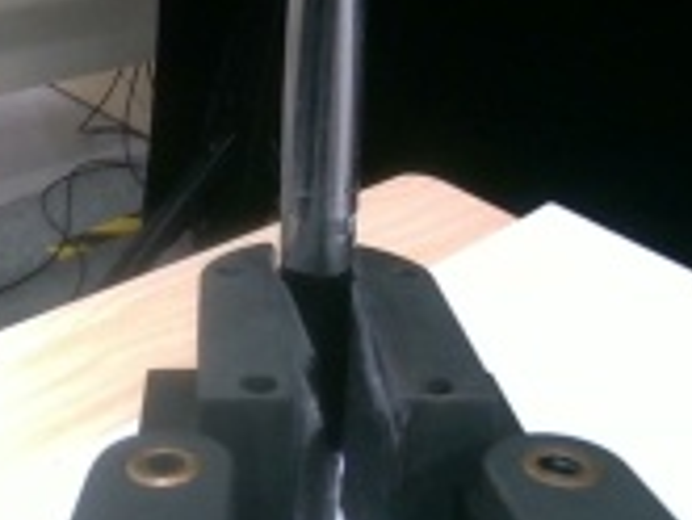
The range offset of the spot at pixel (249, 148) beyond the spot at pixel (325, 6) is 1.41 meters.
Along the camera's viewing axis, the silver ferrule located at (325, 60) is 0.09 meters out.
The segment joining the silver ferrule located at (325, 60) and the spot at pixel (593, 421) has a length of 0.37 meters.
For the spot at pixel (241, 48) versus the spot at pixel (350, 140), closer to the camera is the spot at pixel (350, 140).
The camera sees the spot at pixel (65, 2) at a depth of 1.61 meters.
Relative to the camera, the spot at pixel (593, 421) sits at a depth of 0.43 meters.
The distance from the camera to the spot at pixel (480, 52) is 1.25 meters.
